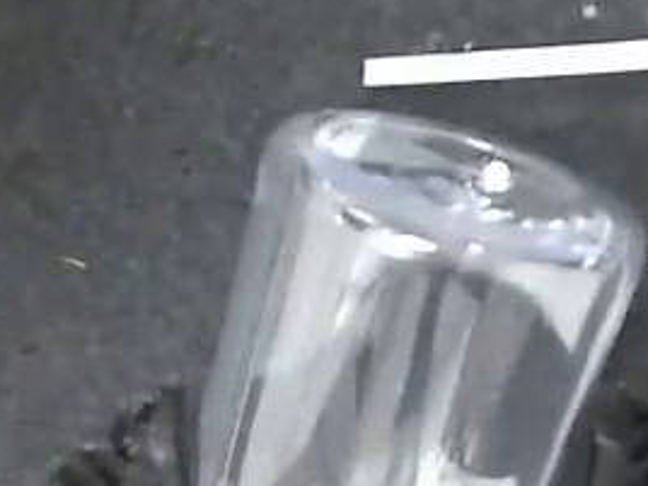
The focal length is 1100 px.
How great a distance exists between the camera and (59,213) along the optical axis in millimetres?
142

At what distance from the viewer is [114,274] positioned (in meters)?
0.145

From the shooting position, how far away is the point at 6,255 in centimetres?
14.5

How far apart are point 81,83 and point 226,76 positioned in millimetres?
18

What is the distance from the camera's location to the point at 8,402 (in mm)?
153

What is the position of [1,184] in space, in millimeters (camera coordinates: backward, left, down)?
(-141, 42, -7)

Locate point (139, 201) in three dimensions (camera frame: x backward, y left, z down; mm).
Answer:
(-141, 24, -5)

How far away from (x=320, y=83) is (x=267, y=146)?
0.40 inches

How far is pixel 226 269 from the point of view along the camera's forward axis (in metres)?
0.143

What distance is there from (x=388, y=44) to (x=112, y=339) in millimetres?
54

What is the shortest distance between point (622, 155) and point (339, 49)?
3.7cm

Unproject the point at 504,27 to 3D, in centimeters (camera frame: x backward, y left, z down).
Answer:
(-13.1, -2.1, -2.5)

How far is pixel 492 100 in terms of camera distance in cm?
13.4

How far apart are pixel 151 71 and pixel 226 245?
0.079ft

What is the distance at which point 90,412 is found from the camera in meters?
0.152

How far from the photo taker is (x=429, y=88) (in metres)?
0.134

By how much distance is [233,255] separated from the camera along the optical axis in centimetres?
14.2

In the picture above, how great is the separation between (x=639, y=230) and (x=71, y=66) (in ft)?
0.241
